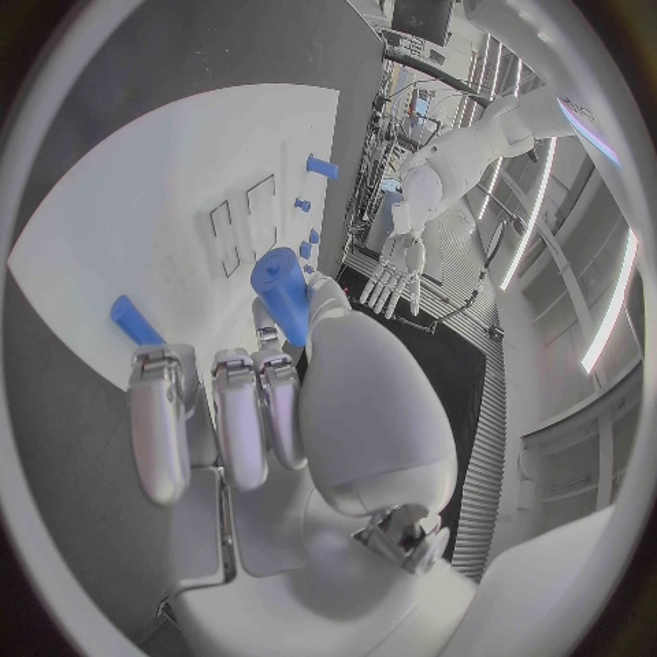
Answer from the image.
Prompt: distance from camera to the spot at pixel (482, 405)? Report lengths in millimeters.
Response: The spot at pixel (482, 405) sits 1135 mm from the camera.

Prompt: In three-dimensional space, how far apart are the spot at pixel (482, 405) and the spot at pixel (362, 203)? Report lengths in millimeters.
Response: The real-world distance between the spot at pixel (482, 405) and the spot at pixel (362, 203) is approximately 1550 mm.

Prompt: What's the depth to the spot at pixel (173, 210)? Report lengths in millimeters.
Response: The spot at pixel (173, 210) sits 88 mm from the camera.

